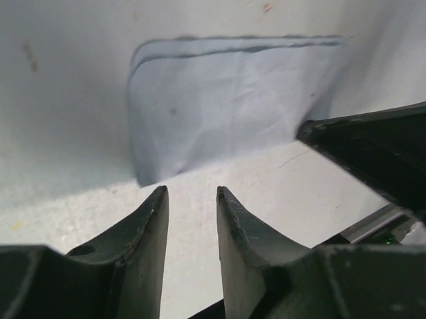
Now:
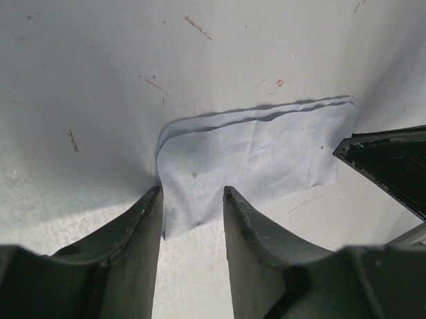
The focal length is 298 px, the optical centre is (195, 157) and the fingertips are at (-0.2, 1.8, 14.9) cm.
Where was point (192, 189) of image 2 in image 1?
[172, 130]
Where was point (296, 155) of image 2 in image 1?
[285, 101]
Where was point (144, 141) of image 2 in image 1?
[117, 62]
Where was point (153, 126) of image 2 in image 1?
[124, 46]
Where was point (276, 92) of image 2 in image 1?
[263, 19]
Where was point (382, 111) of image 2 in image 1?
[376, 58]
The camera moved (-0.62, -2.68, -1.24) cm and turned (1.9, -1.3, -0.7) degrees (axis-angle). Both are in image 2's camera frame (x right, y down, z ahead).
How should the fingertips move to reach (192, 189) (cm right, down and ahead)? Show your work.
Match in image 1: (172, 130)
Lens distortion: small
Corrected for the turn = (172, 130) rotated by (-1.9, 1.3, 0.7) degrees = (179, 140)
Shift in y = 140 - 189 = -49 px
Pixels from centre = 140 - 157 = -17 px
Depth = (focal length * move down - pixels from centre * move ahead) / shift = (298 * (-2.68) - (-17) * (-1.24)) / (-49) = (-798.64 - 21.08) / (-49) = -819.72 / (-49) = 16.7 cm
Right of the camera = (x - centre x) * depth / focal length = (192 - 195) * 16.7 / 298 = -0.2 cm
Down from the camera = (y - centre y) * depth / focal length = (189 - 157) * 16.7 / 298 = 1.8 cm
Offset = (right, down, depth) - fingertips = (-0.2, 1.8, 16.7) - (-0.2, 1.8, 14.9) = (0.0, 0.0, 1.8) cm
Between the fingers? maybe
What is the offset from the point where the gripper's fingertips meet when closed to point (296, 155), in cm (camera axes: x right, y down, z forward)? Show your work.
Match in image 1: (285, 101)
Lens distortion: small
Corrected for the turn = (285, 101) rotated by (-1.9, 1.3, 0.7) degrees = (293, 112)
Shift in y = 112 - 155 = -43 px
Pixels from centre = 112 - 157 = -45 px
Depth = (focal length * move down - pixels from centre * move ahead) / shift = (298 * (-2.68) - (-45) * (-1.24)) / (-43) = (-798.64 - 55.8) / (-43) = -854.44 / (-43) = 19.9 cm
Right of the camera = (x - centre x) * depth / focal length = (296 - 195) * 19.9 / 298 = 6.7 cm
Down from the camera = (y - centre y) * depth / focal length = (155 - 157) * 19.9 / 298 = -0.1 cm
Offset = (right, down, depth) - fingertips = (6.7, -0.1, 19.9) - (-0.2, 1.8, 14.9) = (6.9, -1.9, 5.0) cm
Between the fingers? no
